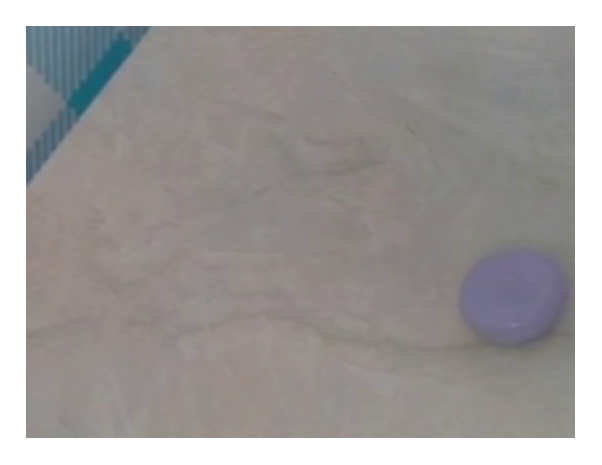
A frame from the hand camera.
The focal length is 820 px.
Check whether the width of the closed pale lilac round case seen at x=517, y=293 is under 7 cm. Yep.
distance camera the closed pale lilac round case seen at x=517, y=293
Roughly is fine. Roughly 39 cm.
